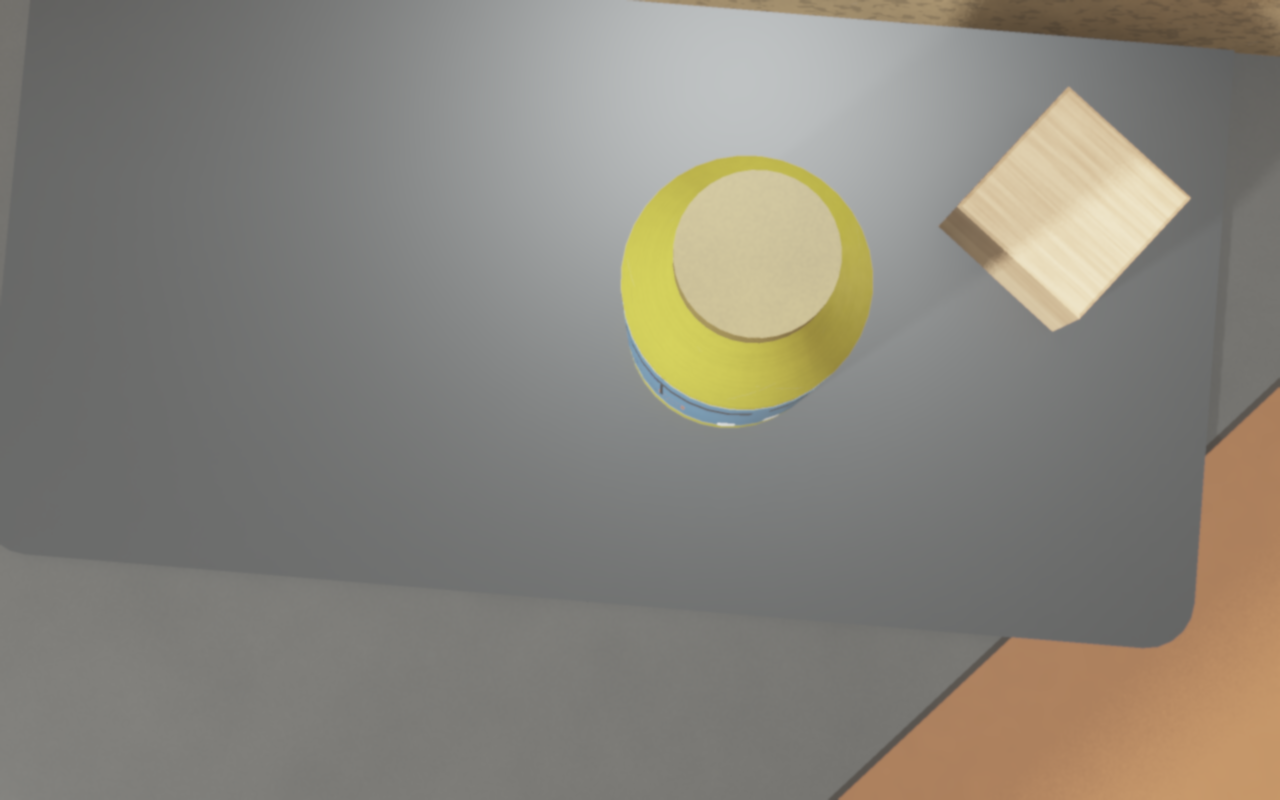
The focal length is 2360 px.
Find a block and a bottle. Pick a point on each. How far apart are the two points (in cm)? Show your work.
Block: pixel (1064, 211), depth ≈ 53.6 cm
Bottle: pixel (743, 289), depth ≈ 41.9 cm
Gap in the image plane ≈ 8.1 cm
Depth gap = 53.6 − 41.9 = 11.7 cm
Straight-line distance = √(gap in the image plane² + depth gap²) = √(8.1² + 11.7²) = 14.2 cm
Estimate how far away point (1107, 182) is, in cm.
53.6
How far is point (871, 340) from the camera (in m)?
0.573
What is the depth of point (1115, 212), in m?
0.536
